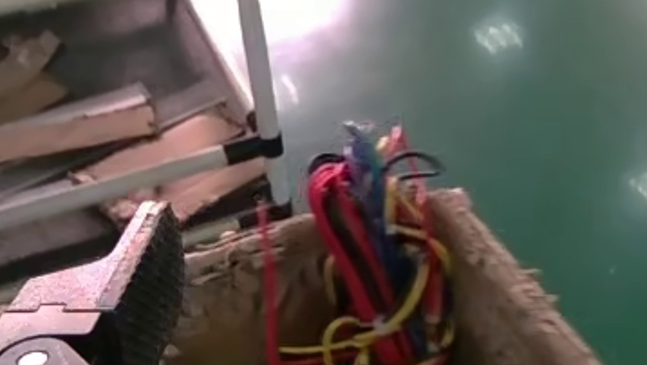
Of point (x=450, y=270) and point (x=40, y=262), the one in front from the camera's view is point (x=450, y=270).
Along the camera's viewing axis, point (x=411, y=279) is 239 millimetres out.
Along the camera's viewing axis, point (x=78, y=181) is 1126 millimetres out.
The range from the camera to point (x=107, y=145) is 1183 millimetres.
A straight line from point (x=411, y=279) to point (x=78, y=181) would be 961 millimetres long.
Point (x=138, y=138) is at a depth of 1190 millimetres.
